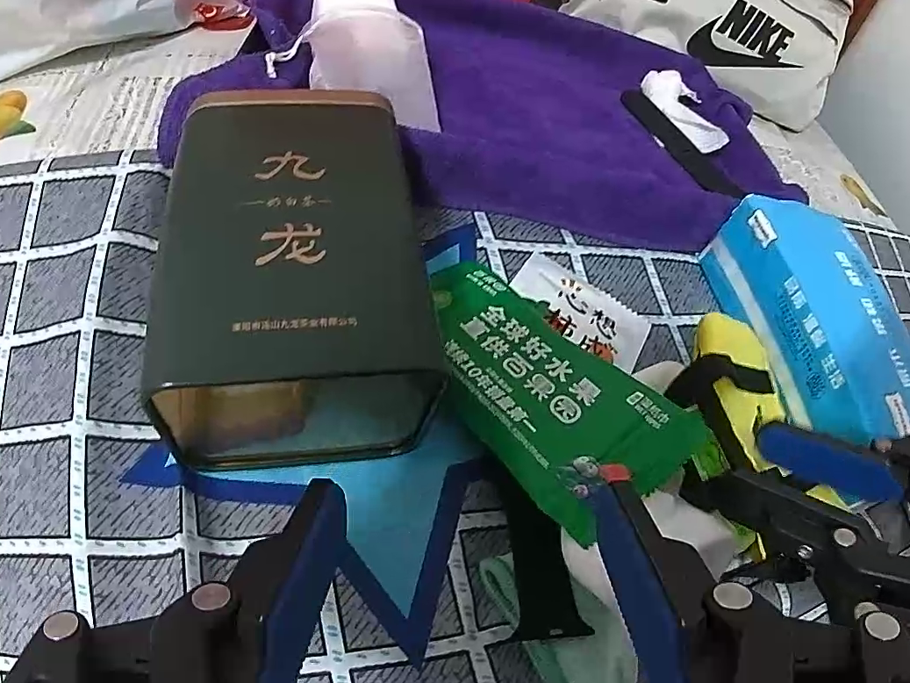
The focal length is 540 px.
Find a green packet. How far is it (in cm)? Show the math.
Location: (551, 394)
Endpoints: (503, 466), (586, 350)
Span in pixels = sqrt((586 - 503)**2 + (466 - 350)**2) = 143 px
Physical span ~ 4.7 cm
Distance = focal length * physical span / span in pixels = 540 * 4.7 / 143 = 17.7 cm
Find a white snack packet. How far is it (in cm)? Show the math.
Location: (586, 306)
Endpoints: (515, 274), (642, 349)
Span in pixels = sqrt((642 - 515)**2 + (349 - 274)**2) = 147 px
Physical span ~ 6.5 cm
Distance = focal length * physical span / span in pixels = 540 * 6.5 / 147 = 23.9 cm
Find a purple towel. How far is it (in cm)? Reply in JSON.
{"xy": [525, 96], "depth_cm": 31.7}
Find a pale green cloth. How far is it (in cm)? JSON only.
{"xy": [569, 657], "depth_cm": 14.4}
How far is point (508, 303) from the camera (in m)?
0.198
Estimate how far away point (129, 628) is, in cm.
6.9
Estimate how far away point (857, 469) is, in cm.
14.4
